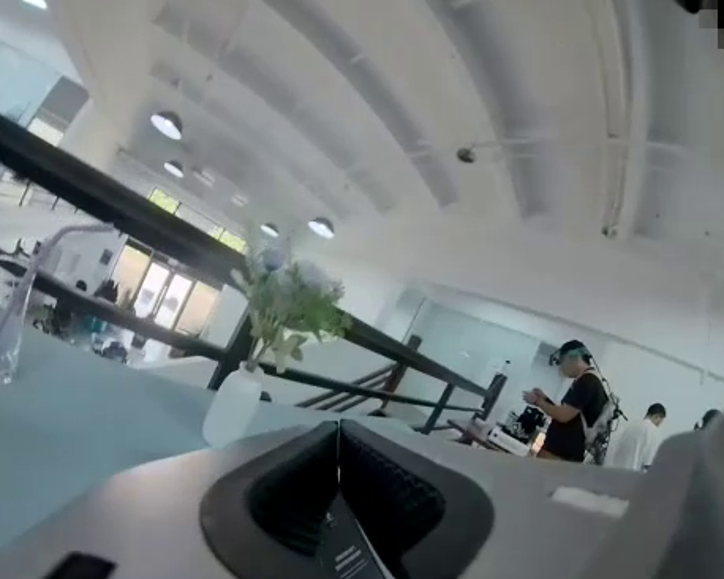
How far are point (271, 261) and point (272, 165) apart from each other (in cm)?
574.0

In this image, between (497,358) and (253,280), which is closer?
(253,280)

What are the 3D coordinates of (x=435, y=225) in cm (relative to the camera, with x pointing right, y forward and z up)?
(136.4, 430.0, 118.5)

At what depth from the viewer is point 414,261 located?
424.6 centimetres

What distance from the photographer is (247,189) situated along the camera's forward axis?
552.9 cm

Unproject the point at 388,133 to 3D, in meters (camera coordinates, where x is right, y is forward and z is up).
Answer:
(0.428, 3.301, 2.372)

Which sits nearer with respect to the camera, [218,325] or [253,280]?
[253,280]

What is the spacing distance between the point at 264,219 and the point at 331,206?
210.7cm

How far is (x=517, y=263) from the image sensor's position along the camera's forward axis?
3.172 m

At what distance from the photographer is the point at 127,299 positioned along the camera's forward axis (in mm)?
4393

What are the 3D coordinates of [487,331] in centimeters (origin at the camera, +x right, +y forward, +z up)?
(267.5, 477.1, -86.9)

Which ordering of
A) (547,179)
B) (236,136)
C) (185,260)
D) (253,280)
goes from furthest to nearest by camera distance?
(236,136) > (547,179) > (185,260) > (253,280)

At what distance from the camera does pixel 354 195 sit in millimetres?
5023

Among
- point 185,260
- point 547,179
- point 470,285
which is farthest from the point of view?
point 470,285

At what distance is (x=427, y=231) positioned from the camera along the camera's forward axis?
4348 mm

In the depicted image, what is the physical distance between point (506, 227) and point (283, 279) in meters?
4.098

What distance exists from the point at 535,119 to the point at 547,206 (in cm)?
135.5

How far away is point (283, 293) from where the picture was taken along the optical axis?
0.331 metres

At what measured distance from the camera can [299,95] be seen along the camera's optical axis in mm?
3201

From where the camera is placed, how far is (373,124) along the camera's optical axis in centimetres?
324.3

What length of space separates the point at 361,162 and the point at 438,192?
1510 millimetres

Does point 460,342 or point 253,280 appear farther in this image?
point 460,342

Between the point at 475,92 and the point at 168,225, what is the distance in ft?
9.970
